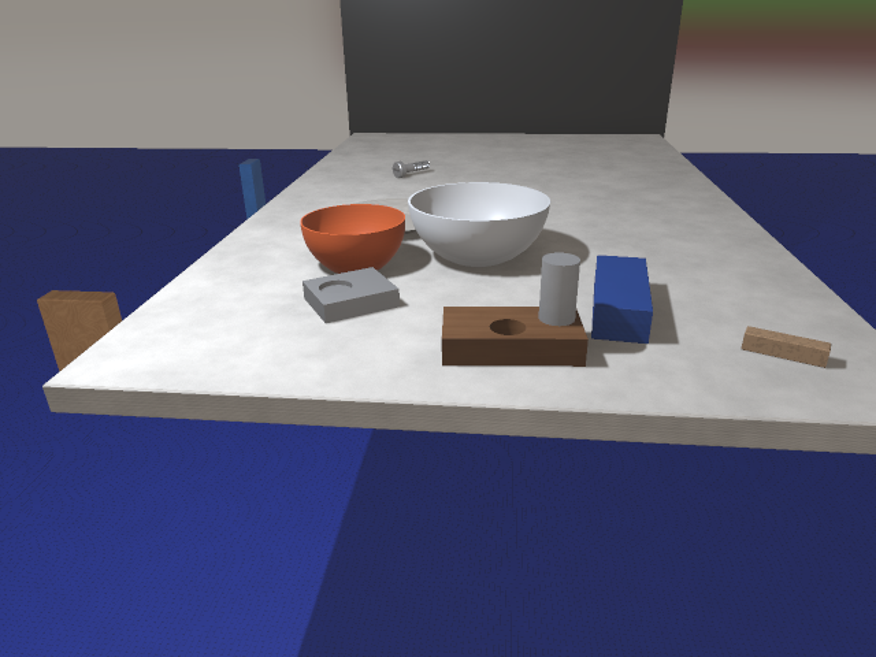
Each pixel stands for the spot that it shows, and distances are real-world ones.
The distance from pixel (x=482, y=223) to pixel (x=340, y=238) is 16.2cm.
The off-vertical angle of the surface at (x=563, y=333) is 87°.
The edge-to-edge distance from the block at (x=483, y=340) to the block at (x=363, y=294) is 7.7cm.
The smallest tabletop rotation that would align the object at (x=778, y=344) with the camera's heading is 58°.
